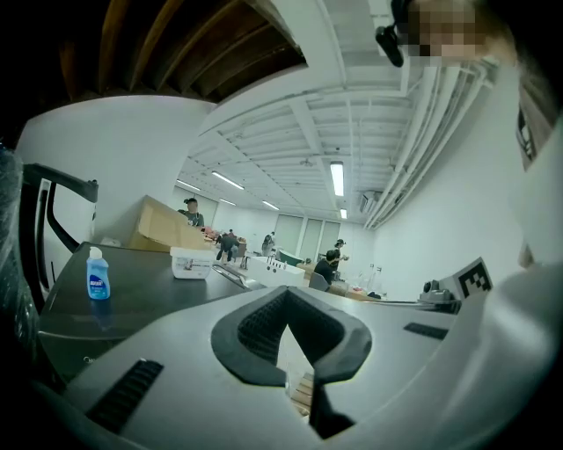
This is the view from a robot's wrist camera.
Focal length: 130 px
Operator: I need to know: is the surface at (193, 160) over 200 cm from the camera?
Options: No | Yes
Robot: Yes
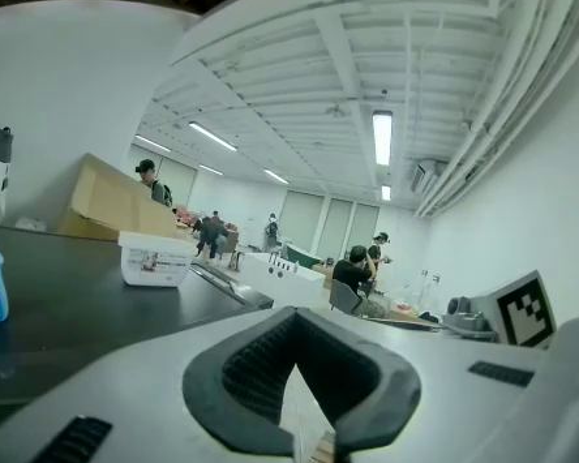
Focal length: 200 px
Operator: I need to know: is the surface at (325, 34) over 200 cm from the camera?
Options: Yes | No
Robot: No
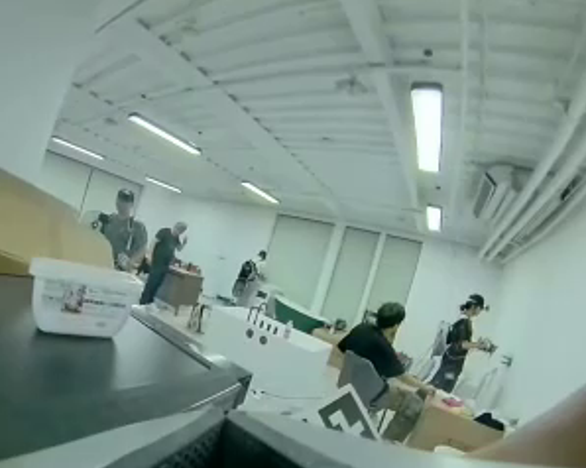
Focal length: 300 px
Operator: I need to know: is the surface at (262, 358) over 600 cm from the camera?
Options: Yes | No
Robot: No
